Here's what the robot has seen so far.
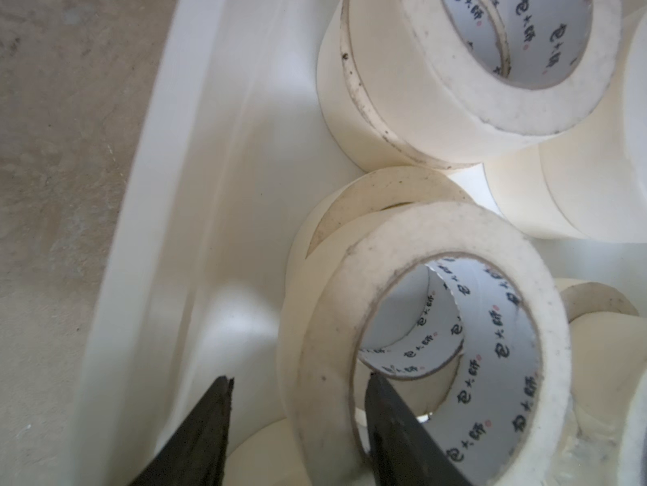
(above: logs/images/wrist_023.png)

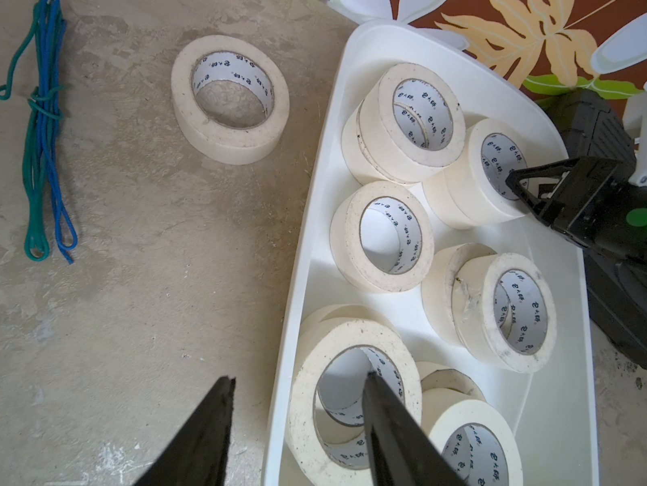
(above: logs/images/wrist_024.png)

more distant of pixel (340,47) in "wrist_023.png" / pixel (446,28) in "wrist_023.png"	pixel (340,47) in "wrist_023.png"
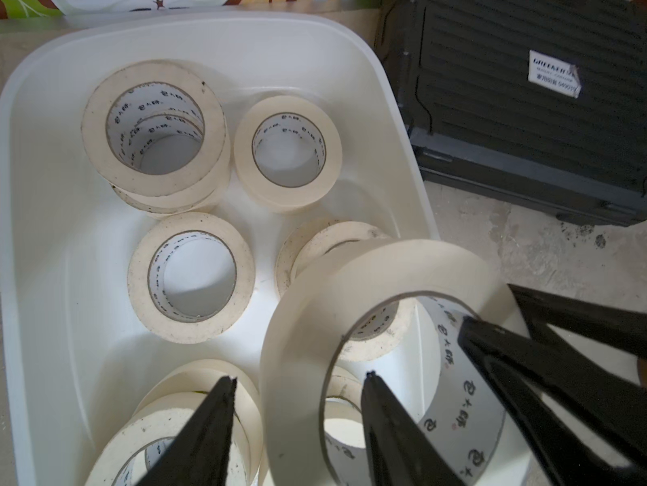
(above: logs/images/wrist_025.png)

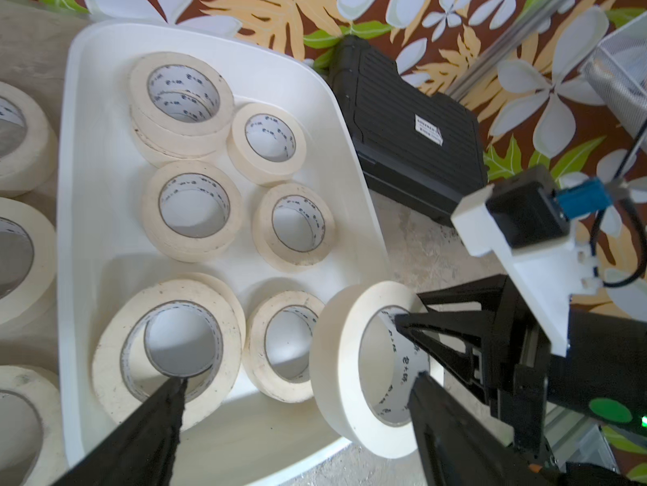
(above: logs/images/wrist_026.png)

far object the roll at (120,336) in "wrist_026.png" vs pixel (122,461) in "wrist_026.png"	the roll at (120,336) in "wrist_026.png"
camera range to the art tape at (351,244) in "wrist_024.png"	10.9 inches
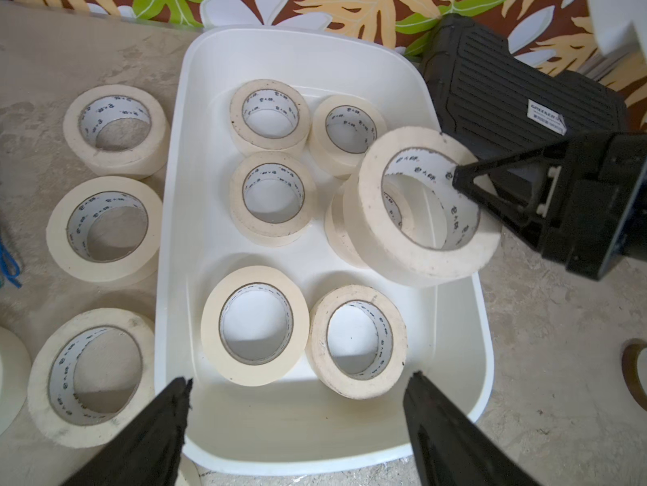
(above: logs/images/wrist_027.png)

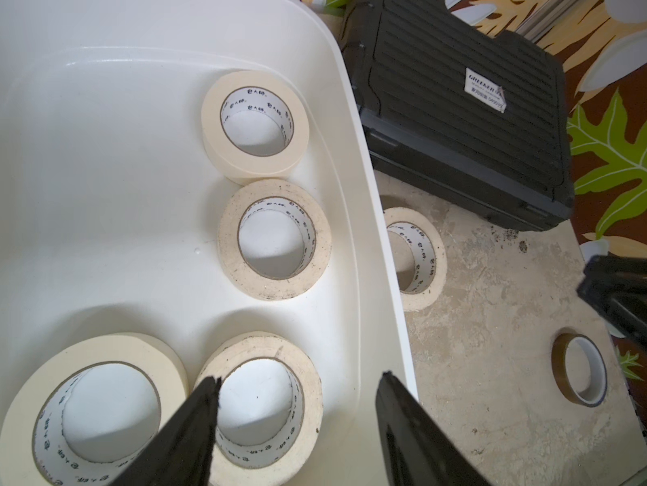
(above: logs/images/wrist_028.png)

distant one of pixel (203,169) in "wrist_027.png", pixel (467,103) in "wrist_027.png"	pixel (467,103) in "wrist_027.png"
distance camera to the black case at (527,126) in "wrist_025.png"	12.3 inches
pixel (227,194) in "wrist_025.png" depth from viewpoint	11.8 inches
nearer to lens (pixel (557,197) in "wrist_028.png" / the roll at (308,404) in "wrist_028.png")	the roll at (308,404) in "wrist_028.png"
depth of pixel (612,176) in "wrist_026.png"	22.6 inches
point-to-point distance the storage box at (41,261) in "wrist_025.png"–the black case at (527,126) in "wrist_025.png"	18.6 inches
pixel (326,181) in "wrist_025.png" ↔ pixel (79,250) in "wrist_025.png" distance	9.5 inches
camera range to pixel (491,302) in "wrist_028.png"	16.1 inches
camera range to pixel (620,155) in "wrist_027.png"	5.2 inches
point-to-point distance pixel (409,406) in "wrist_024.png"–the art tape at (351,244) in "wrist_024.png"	5.4 inches
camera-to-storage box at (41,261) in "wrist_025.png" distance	7.6 inches
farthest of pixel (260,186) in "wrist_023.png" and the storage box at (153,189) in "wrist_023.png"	pixel (260,186) in "wrist_023.png"
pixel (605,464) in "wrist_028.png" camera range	16.6 inches
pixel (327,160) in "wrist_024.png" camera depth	8.6 inches
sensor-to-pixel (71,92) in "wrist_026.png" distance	9.1 inches
